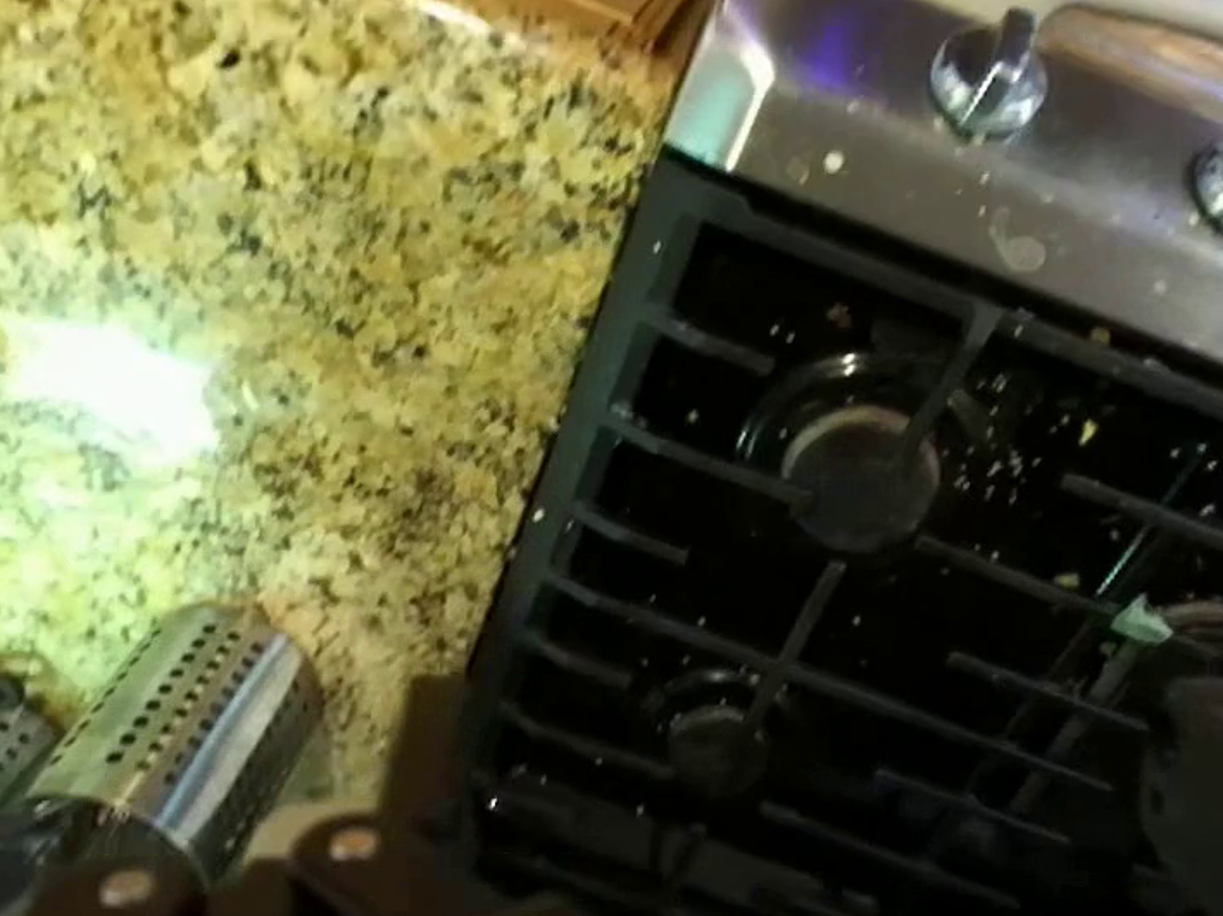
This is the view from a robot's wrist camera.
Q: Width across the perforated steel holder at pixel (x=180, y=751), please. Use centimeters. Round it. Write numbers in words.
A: eleven centimetres
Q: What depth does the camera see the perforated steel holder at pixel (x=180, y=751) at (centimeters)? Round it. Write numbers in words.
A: sixty-eight centimetres
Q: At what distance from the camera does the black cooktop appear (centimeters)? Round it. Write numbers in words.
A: sixty-seven centimetres
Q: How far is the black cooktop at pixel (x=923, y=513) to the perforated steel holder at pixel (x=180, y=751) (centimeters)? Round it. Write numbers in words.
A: forty-two centimetres
